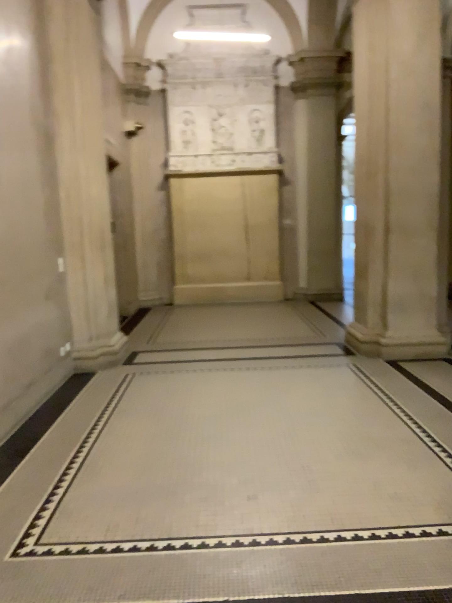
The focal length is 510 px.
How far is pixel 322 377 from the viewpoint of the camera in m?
4.89

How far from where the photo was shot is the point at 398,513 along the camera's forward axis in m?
2.52

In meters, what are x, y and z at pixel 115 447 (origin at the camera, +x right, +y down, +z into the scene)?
(-0.76, 1.00, 3.44)

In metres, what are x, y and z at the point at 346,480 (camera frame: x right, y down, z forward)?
(0.67, 1.02, 2.87)

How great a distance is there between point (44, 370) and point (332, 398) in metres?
2.58

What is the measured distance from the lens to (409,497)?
2.67m

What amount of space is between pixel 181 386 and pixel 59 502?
204 cm

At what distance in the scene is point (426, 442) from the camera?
332 cm

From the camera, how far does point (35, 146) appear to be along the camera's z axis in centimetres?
466

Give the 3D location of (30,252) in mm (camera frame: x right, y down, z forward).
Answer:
(-1683, -409, 4348)

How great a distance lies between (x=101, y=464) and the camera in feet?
10.5

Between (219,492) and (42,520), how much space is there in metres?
0.93

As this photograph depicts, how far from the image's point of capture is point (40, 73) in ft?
16.0

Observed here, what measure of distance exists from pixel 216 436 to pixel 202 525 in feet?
3.58

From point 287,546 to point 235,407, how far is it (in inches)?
73.1

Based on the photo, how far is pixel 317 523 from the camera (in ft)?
8.11

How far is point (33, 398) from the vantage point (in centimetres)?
424

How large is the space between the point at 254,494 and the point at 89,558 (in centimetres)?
91
